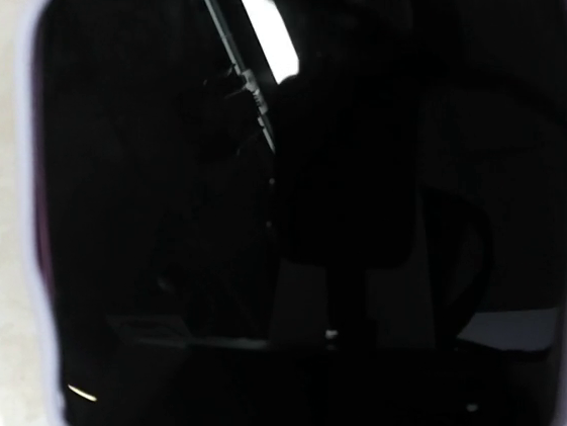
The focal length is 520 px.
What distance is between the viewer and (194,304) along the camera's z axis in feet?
0.665

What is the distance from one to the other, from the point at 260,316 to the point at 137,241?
0.192ft

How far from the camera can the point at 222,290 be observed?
8.12 inches

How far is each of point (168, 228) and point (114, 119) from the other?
56 millimetres

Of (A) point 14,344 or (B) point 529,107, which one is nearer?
(A) point 14,344

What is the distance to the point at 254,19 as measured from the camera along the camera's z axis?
235 millimetres

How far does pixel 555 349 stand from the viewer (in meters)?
0.233

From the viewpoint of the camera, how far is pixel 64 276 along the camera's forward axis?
19.8 centimetres

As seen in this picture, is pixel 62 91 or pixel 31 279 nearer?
pixel 31 279

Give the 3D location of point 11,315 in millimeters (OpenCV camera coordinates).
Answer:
(-99, 37, 172)

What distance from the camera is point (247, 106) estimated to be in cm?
22.8

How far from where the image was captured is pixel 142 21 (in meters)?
0.229

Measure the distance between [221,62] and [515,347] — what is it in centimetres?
19.4

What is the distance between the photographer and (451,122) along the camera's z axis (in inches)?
9.18

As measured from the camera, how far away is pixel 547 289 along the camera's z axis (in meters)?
0.237

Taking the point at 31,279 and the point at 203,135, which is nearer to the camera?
the point at 31,279

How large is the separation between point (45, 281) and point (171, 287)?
4.9cm

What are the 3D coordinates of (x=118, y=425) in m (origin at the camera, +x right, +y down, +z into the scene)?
(-0.062, 0.079, 0.179)

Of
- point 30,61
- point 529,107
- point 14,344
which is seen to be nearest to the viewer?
point 14,344

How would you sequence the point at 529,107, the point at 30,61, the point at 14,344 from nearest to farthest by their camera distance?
1. the point at 14,344
2. the point at 30,61
3. the point at 529,107

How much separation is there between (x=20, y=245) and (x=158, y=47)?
0.109 metres

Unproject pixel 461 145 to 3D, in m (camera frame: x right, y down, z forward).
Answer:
(0.082, -0.032, 0.231)

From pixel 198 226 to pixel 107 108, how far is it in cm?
6.9
